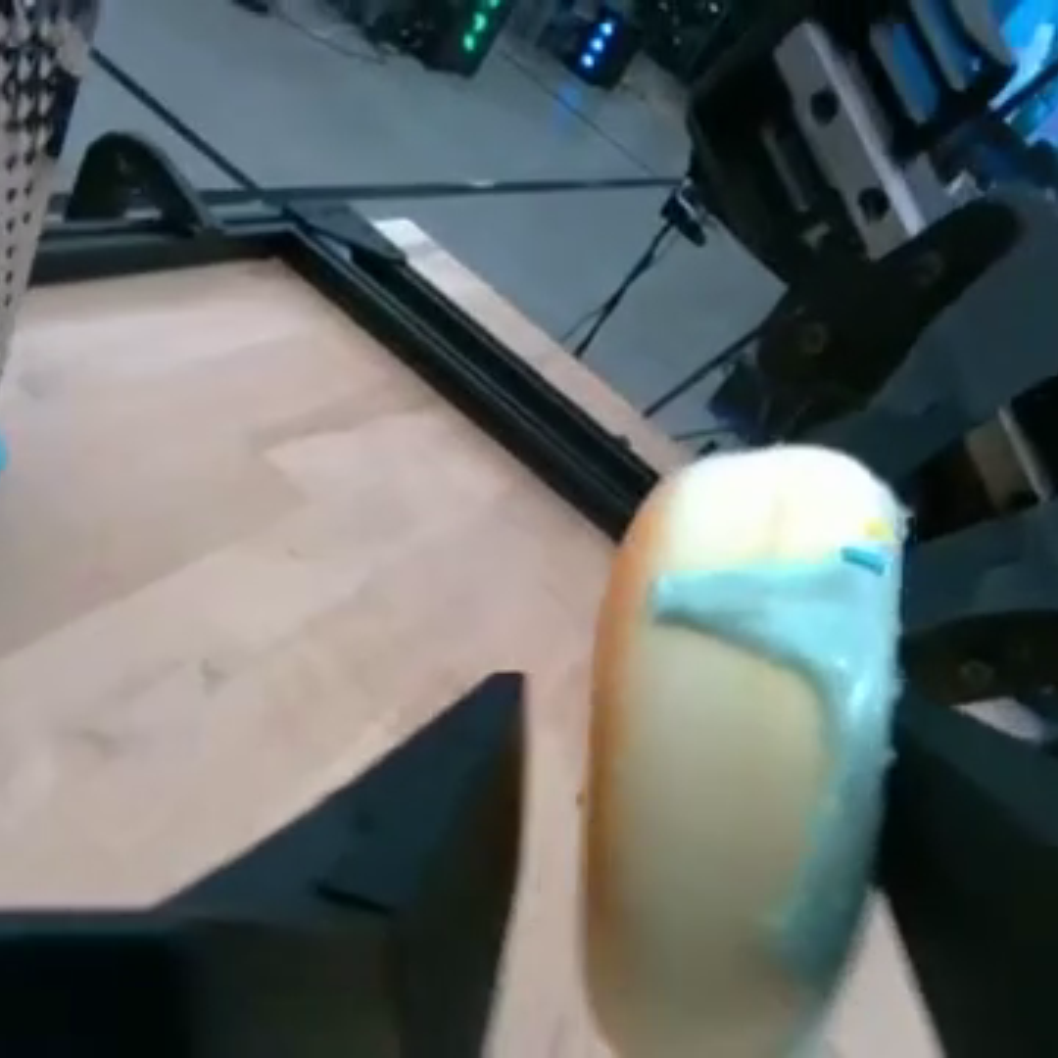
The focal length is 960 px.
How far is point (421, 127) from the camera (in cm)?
372.3
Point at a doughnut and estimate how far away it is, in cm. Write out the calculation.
Position in the image: (750, 721)
Opposite edges: (592, 743), (891, 761)
Size in the image = √((891 - 592)² + (761 - 743)²) = 300 px
True size ≈ 2.6 cm
Distance = focal length · true size / size in the image = 960 · 2.6 / 300 = 8.3 cm
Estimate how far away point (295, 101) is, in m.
3.182
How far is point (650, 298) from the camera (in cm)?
362.0
